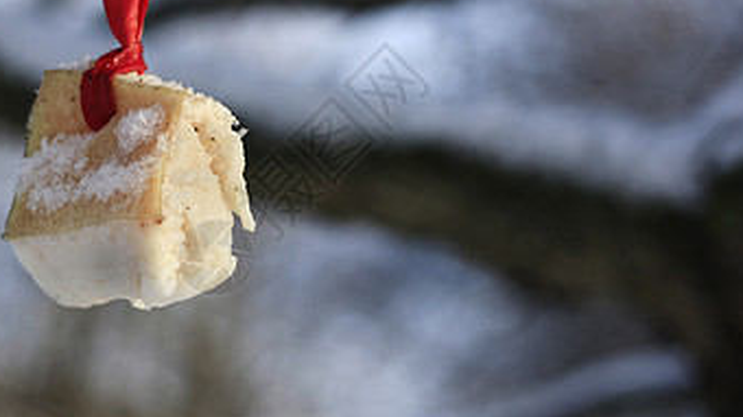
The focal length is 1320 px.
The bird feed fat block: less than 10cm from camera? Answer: no
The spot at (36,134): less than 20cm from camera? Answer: no
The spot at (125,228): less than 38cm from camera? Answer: yes
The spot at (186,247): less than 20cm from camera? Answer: no
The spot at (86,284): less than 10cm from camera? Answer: no
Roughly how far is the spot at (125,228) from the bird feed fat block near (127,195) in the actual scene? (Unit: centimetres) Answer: 0.7cm
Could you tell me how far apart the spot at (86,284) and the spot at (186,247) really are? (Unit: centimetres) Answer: 2.3cm
